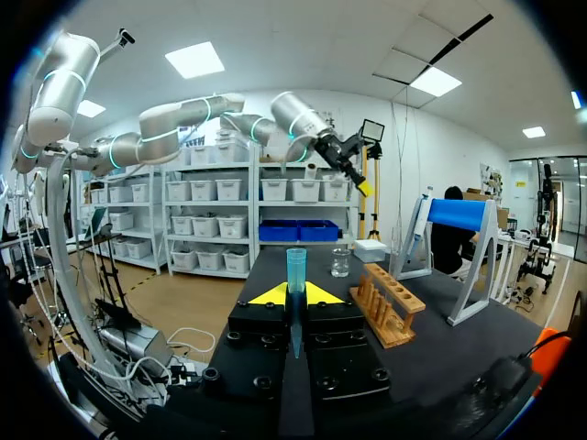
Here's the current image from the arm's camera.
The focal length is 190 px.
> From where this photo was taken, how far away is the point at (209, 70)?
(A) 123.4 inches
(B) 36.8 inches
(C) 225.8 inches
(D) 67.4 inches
D
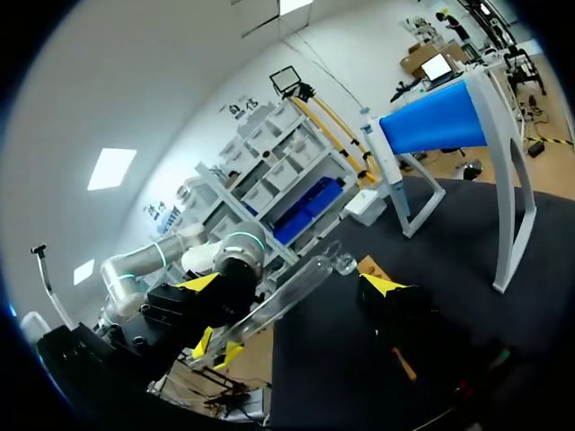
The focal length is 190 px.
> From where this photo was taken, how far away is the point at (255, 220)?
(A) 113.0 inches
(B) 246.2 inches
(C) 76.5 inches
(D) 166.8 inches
C
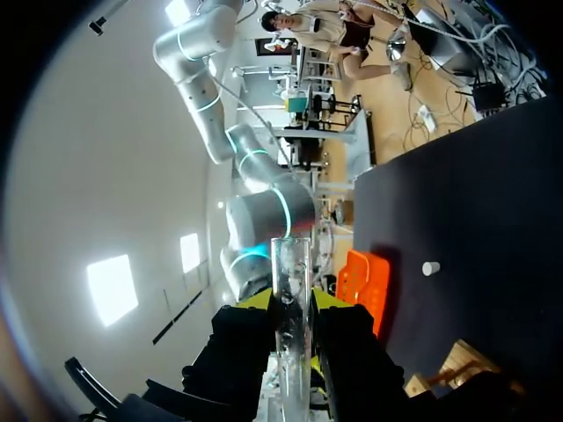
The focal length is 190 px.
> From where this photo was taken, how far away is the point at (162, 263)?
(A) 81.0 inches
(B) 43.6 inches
A
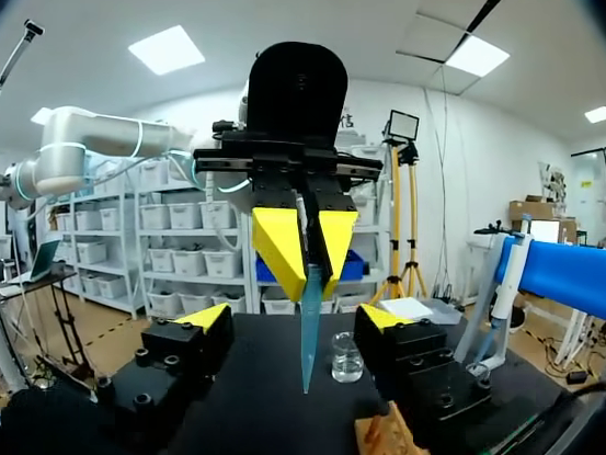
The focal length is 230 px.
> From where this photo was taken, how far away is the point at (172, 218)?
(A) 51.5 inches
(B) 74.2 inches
B
